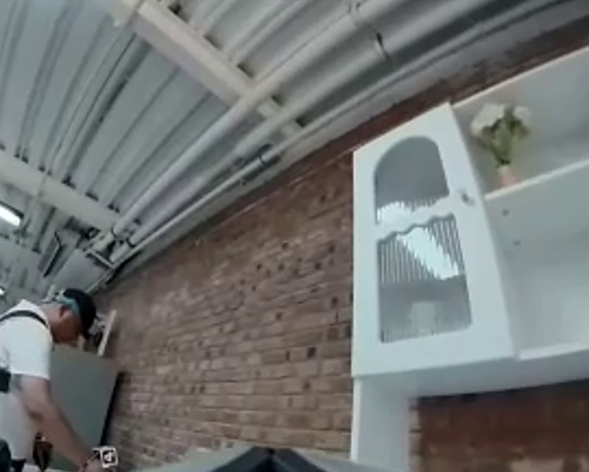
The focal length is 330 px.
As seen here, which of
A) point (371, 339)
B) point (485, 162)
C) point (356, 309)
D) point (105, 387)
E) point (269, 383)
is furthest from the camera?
point (105, 387)

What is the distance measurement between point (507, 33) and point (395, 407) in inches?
60.48

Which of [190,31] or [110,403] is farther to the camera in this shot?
[110,403]

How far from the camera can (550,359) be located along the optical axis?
0.428 meters

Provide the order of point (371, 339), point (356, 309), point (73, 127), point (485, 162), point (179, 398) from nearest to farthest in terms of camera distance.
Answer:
point (371, 339) < point (356, 309) < point (485, 162) < point (179, 398) < point (73, 127)

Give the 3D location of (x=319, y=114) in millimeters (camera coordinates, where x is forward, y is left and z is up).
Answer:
(1740, -136, 650)

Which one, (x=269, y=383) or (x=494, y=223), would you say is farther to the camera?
(x=269, y=383)

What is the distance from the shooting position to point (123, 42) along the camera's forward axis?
1.750 metres

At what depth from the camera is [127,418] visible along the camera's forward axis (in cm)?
183.0

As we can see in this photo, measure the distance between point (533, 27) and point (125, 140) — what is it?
2.642m

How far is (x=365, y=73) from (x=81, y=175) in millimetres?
2656

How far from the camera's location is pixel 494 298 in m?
0.505

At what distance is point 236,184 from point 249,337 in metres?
1.040

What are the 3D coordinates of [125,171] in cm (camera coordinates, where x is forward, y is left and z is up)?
(267.4, 146.3, 59.1)

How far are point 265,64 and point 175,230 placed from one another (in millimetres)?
1557

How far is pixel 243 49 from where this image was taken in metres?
1.759

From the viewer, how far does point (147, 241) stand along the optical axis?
2.703 m

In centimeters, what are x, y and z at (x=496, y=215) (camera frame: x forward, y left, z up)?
(65.4, -43.0, 5.2)

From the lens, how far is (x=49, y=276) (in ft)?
12.803

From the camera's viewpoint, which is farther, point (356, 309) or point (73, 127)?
point (73, 127)

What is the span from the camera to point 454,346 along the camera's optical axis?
51.0 cm

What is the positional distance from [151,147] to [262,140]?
45.70 inches

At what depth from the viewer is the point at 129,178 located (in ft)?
8.949
